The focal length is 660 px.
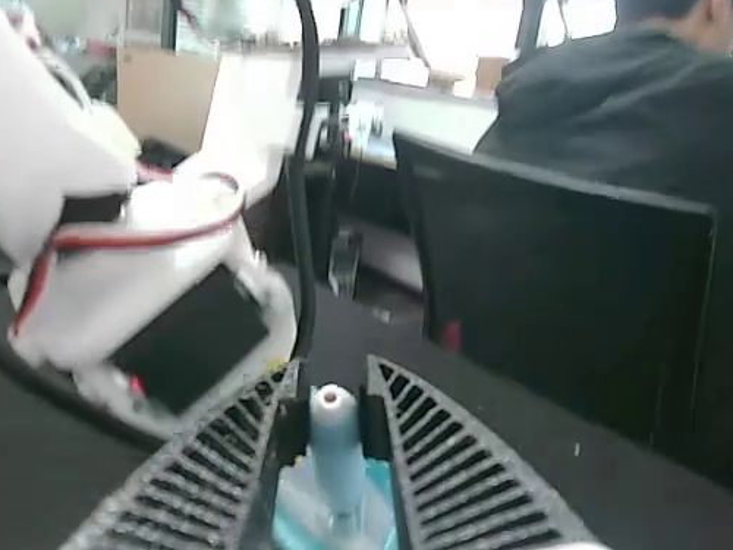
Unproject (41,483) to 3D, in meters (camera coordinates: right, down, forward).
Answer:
(-0.172, 0.110, 0.359)

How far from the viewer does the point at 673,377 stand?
619mm

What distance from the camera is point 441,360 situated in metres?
0.566

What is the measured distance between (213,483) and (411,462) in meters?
0.028

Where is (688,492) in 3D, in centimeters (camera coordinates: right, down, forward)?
(21.0, 14.2, 43.6)

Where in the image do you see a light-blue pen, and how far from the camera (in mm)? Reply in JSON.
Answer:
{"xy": [336, 449], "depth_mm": 124}

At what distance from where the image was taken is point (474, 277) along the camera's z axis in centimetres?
77.6

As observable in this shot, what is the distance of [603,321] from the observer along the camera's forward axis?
655 mm

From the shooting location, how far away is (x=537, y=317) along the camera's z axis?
2.367 ft

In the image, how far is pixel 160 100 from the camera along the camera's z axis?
2118mm

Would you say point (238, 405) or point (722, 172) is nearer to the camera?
point (238, 405)

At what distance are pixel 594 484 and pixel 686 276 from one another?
0.232 m

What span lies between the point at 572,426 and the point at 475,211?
0.976 feet

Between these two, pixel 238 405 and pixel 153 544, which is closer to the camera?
pixel 153 544

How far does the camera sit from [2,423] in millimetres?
402

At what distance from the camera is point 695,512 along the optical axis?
0.416m

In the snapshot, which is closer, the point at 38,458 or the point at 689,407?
the point at 38,458

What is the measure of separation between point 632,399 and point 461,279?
23.3cm
